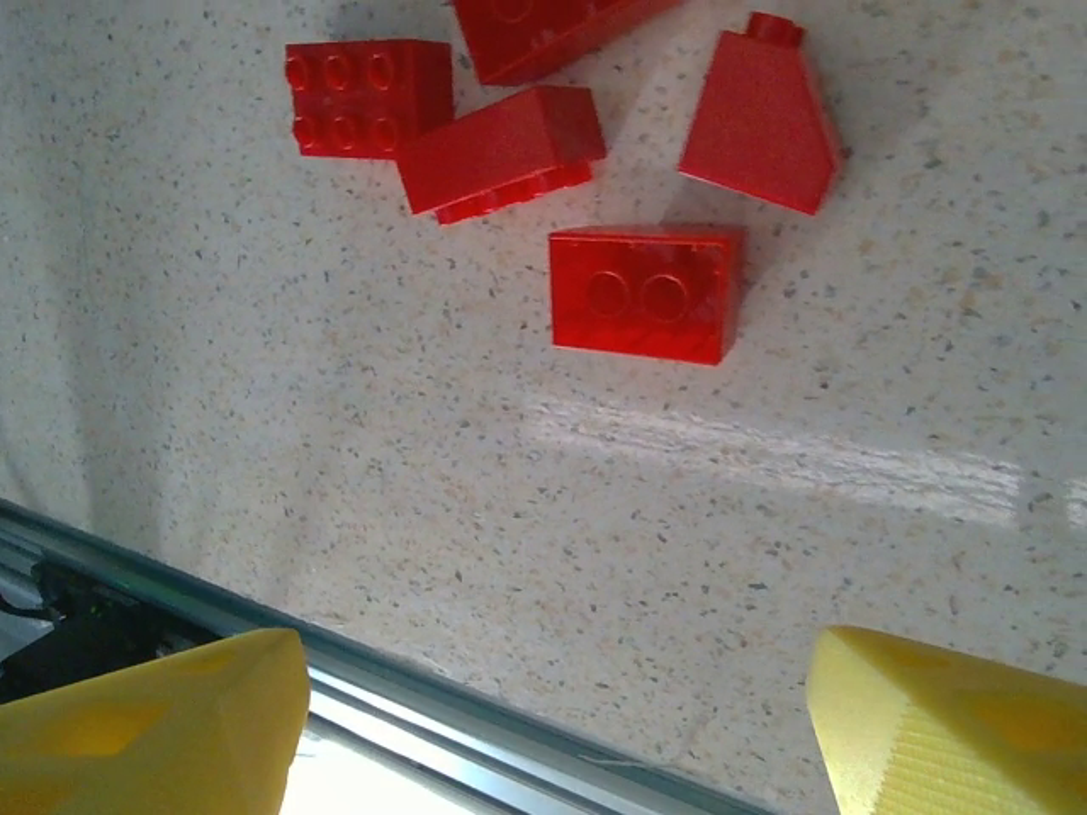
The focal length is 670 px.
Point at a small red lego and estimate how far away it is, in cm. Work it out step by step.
Location: (636, 289)
Edges: (552, 295), (741, 295)
Apparent size = 741 − 552 = 189 px
Actual size ≈ 5.0 cm
Depth = focal length × actual size / apparent size = 670 × 5.0 / 189 = 17.7 cm
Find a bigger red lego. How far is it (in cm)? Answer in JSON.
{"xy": [765, 140], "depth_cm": 13.7}
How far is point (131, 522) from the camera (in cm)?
40.4
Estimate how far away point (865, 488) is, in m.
0.186
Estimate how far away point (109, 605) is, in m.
0.445
